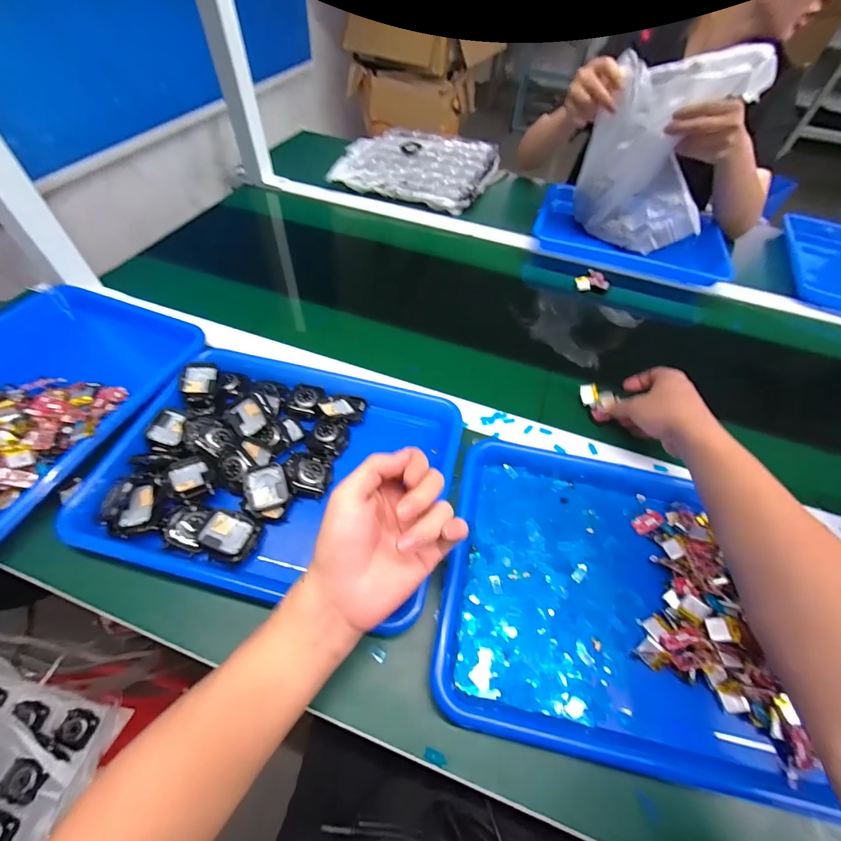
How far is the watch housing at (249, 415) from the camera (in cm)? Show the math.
Opposite edges: (233, 429), (265, 403)
Physical span ~ 4.5 cm
Apparent span = sqrt((265 - 233)**2 + (429 - 403)**2) = 41 px
Focal length ~ 390 px
Distance = focal length * physical span / apparent span = 390 * 4.5 / 41 = 42.8 cm
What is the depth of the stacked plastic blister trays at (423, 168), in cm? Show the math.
Opposite edges: (344, 150), (490, 183)
Physical span ~ 33.5 cm
Apparent span = sqrt((490 - 344)**2 + (183 - 150)**2) = 150 px
Distance = focal length * physical span / apparent span = 390 * 33.5 / 150 = 87.1 cm
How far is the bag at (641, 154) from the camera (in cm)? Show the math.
Opposite edges: (743, 45), (641, 255)
Physical span ~ 37.0 cm
Apparent span = sqrt((743 - 641)**2 + (255 - 45)**2) = 233 px
Distance = focal length * physical span / apparent span = 390 * 37.0 / 233 = 61.9 cm
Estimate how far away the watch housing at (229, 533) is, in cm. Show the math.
Opposite edges: (205, 521), (252, 550)
Physical span ~ 5.0 cm
Apparent span = sqrt((252 - 205)**2 + (550 - 521)**2) = 55 px
Distance = focal length * physical span / apparent span = 390 * 5.0 / 55 = 35.5 cm
